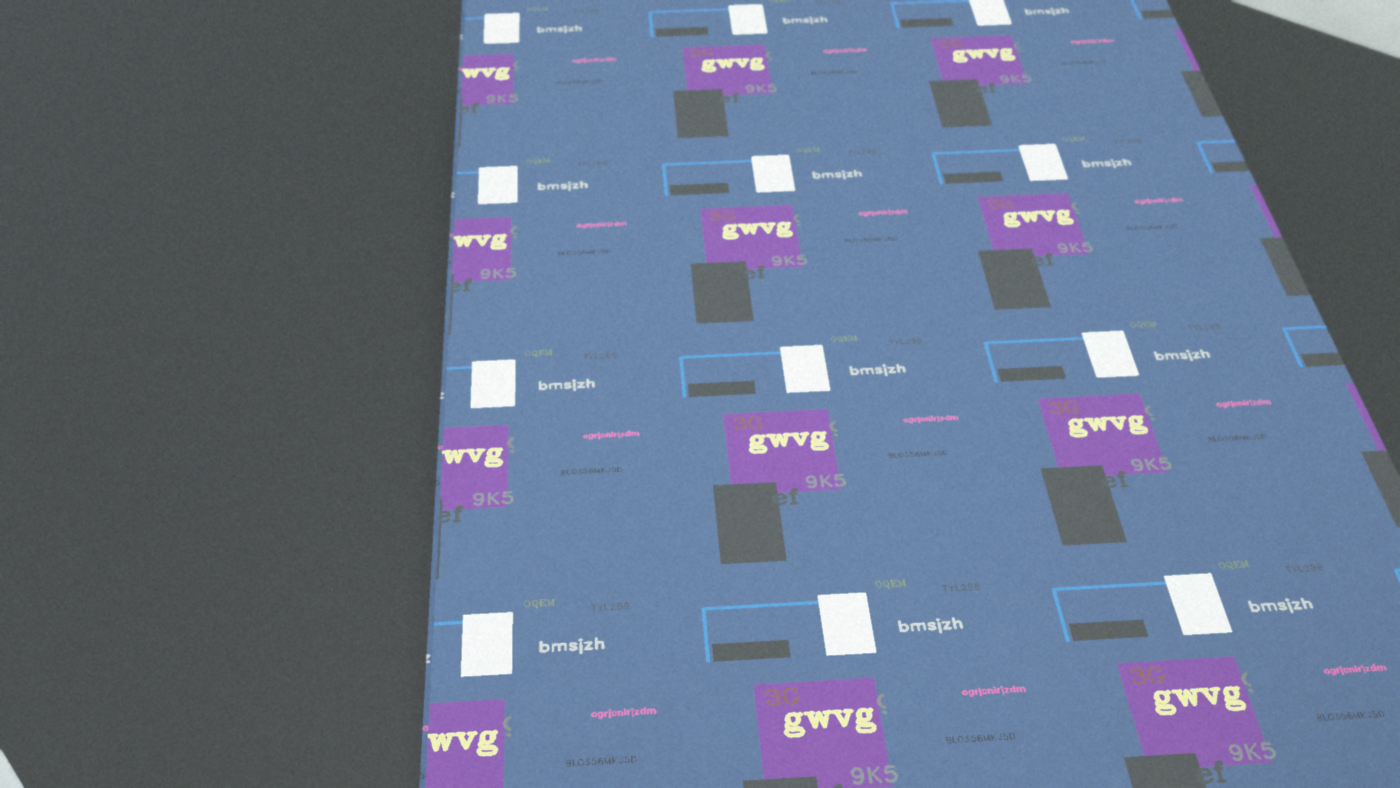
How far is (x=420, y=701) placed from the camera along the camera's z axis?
26.4cm

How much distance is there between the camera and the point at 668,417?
278 mm

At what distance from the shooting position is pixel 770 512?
26.4 centimetres

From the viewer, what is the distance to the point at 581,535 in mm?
260

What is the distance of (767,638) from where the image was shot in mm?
247

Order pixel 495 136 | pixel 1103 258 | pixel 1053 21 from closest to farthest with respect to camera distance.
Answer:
pixel 1103 258
pixel 495 136
pixel 1053 21

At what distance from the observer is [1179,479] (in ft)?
0.883

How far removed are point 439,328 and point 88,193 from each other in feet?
0.304

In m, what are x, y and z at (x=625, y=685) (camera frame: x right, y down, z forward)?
(-0.011, 0.044, 0.241)

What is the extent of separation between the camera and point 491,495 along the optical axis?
266mm

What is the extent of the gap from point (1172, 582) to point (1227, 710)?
24 millimetres

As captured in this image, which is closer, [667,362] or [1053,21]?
[667,362]

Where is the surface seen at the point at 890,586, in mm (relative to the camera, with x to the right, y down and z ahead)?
(30, 30, 254)

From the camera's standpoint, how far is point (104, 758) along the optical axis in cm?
25.7

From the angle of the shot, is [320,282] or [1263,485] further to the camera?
[320,282]

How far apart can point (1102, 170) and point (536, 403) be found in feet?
0.422

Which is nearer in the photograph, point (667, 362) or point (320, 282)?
point (667, 362)

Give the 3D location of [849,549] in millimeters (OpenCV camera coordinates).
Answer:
(24, 25, 259)

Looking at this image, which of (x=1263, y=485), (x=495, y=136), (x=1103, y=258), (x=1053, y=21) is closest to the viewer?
(x=1263, y=485)

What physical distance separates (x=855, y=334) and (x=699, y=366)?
0.030m

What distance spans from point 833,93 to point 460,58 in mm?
83

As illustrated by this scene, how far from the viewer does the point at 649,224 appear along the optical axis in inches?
12.35

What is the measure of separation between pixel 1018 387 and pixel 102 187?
207 mm
